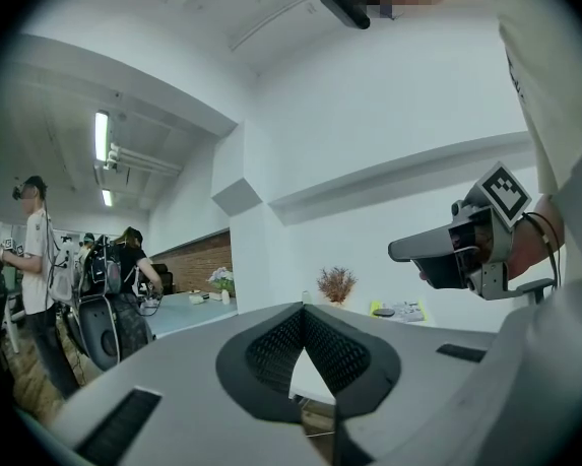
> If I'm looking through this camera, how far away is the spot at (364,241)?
Around 31.0 inches.
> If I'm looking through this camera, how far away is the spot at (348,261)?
Around 32.7 inches.
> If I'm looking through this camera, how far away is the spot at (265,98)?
Around 43.5 inches.
